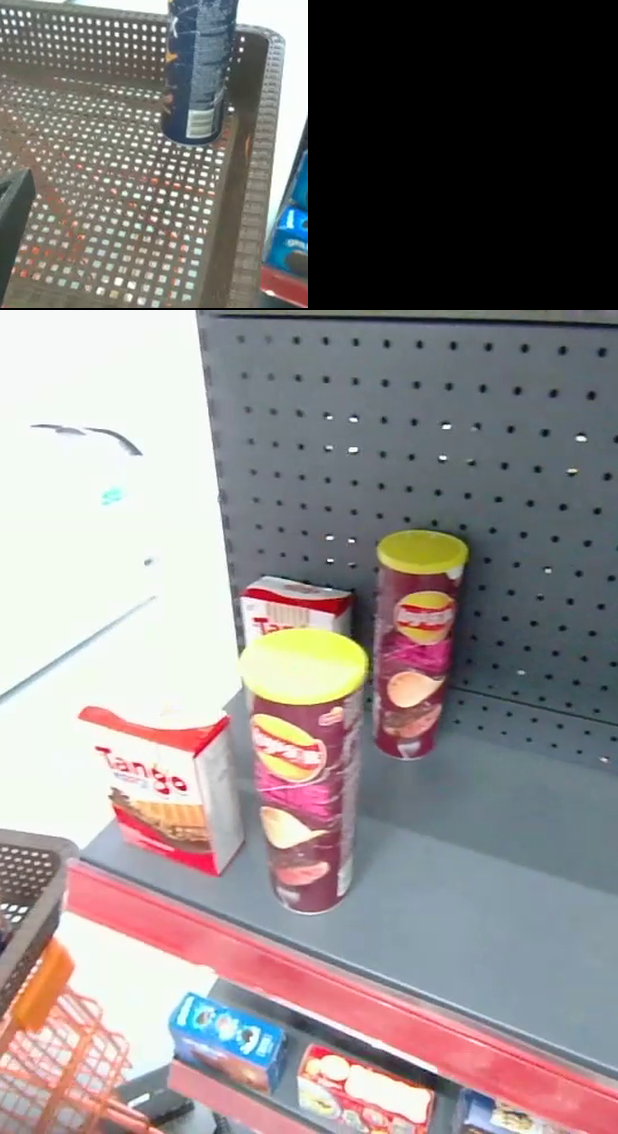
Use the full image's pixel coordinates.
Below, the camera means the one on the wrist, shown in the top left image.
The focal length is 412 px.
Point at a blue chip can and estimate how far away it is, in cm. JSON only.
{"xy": [200, 67], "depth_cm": 34.4}
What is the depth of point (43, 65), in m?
0.498
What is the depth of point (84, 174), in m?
0.404
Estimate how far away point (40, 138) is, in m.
0.435
